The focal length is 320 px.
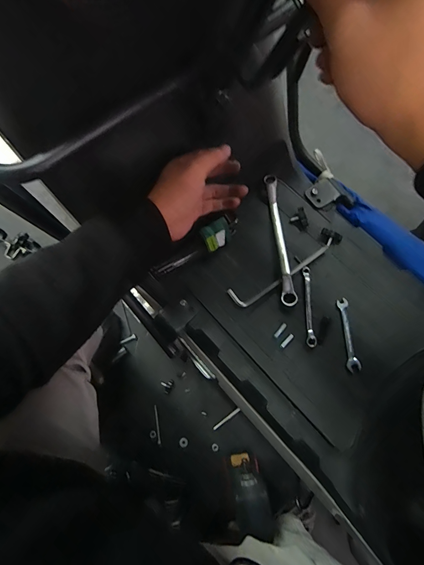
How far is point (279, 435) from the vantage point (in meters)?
0.519

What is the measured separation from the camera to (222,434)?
81.9cm

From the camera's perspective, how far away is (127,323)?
2.925 ft

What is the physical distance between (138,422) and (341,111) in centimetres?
108.7

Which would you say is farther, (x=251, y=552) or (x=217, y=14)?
(x=251, y=552)

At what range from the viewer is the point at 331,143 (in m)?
1.035

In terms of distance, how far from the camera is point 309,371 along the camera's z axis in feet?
1.693

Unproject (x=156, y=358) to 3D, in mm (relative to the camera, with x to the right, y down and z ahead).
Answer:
(-154, 210, 878)

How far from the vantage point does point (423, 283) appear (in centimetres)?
55.5

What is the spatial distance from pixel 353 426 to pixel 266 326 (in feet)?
0.643

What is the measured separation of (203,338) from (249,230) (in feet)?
0.716

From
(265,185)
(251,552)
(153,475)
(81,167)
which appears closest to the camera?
(81,167)

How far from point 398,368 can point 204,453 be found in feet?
1.737

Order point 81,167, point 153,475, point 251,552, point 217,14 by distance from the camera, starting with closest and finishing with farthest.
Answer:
point 217,14, point 81,167, point 251,552, point 153,475

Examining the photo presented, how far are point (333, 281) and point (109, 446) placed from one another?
2.227 feet

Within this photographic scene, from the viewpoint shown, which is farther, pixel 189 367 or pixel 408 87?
pixel 189 367

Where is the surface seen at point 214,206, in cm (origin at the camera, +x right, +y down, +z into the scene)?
(0.4, -11.2, 47.3)

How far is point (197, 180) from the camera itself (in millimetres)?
388

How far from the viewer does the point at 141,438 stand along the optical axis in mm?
822

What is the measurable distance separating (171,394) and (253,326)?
1.398 ft

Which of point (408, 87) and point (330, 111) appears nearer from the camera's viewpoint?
point (408, 87)

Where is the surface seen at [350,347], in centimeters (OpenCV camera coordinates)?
(22.5, 10.6, 52.1)

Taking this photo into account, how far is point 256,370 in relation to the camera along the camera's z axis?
21.02 inches
